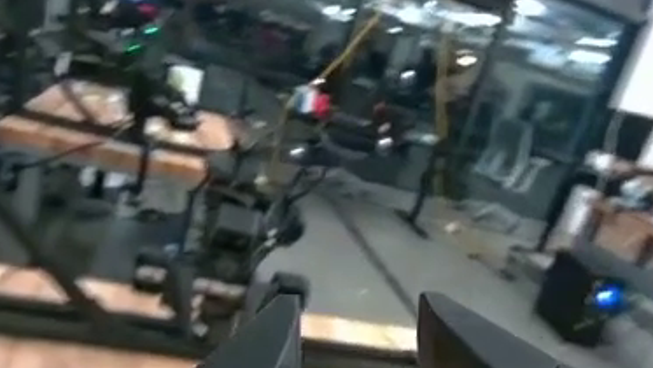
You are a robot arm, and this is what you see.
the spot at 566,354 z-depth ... 3.381 m
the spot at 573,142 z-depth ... 5.444 m
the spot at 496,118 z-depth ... 5.302 m
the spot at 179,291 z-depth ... 0.563 m
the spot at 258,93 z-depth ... 4.866 m
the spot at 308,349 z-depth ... 0.832 m
